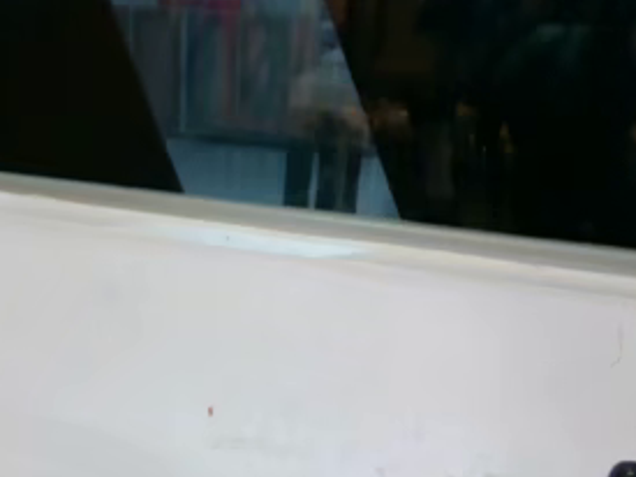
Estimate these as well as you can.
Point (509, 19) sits 628 mm from the camera.
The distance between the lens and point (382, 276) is 682 mm.
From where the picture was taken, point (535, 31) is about 628 mm away.
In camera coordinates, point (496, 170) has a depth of 669 mm.
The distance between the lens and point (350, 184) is 695 mm.
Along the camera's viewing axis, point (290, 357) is 724 mm out.
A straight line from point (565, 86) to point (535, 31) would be 52 mm long.
